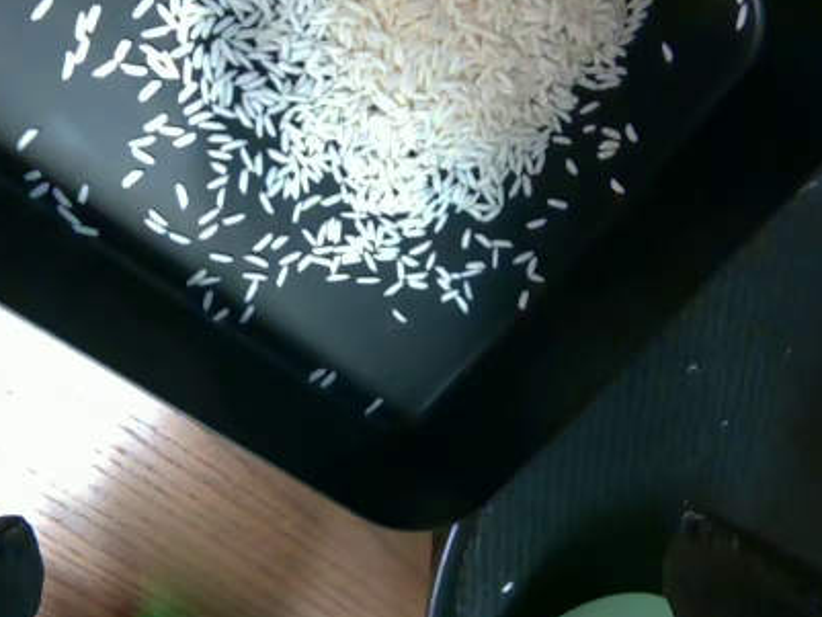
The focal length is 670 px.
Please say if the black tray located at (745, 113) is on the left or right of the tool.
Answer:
right
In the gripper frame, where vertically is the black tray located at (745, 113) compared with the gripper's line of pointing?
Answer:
40 mm up
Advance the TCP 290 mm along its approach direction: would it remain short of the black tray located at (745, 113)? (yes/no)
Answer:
no
